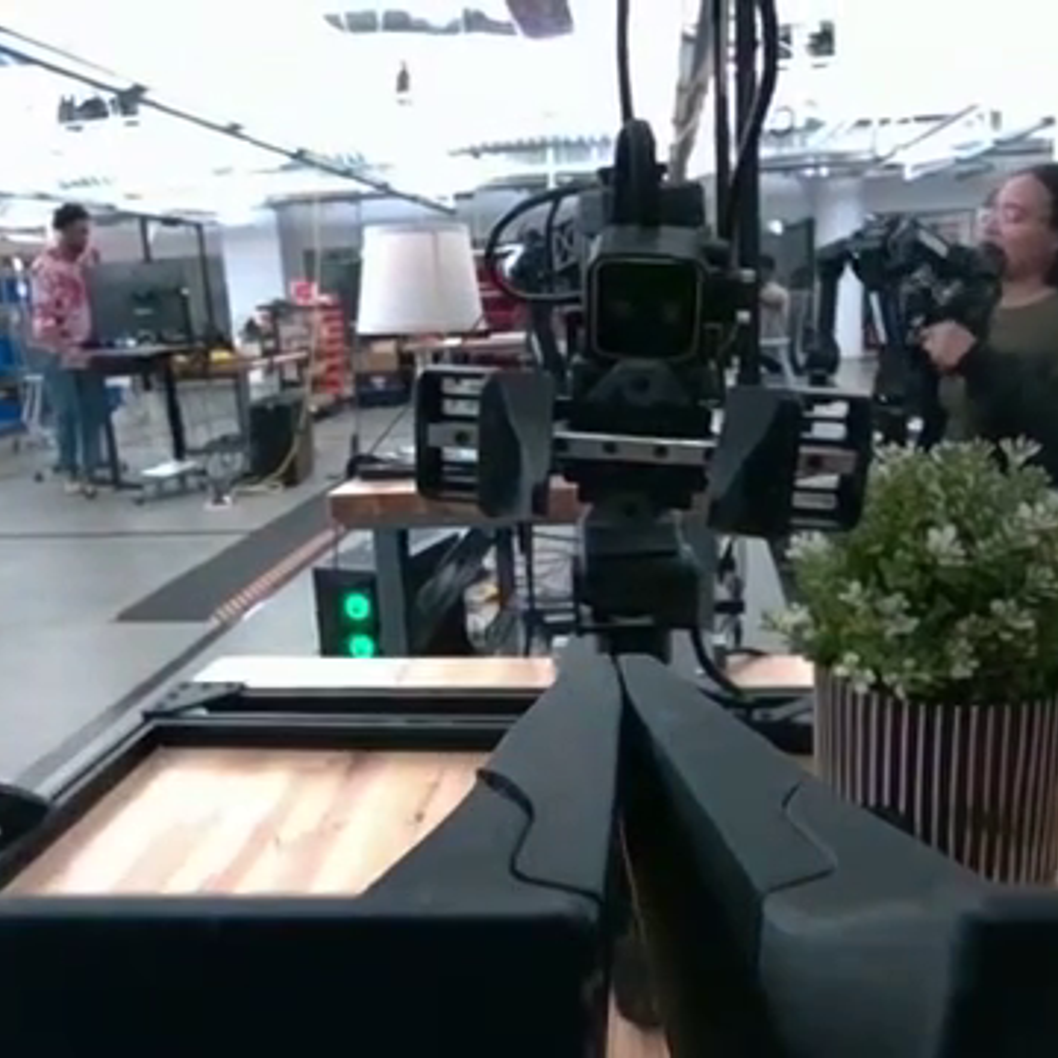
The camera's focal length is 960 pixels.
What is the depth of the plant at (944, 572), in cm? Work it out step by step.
Physical span ≈ 12.9 cm
Edge pixels: (944, 445), (944, 700)
Span in pixels = 700 - 445 = 255 px
Depth = focal length × physical span / span in pixels = 960 × 12.9 / 255 = 48.6 cm
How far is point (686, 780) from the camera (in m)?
0.075
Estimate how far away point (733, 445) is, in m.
0.365
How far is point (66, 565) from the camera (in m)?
4.469
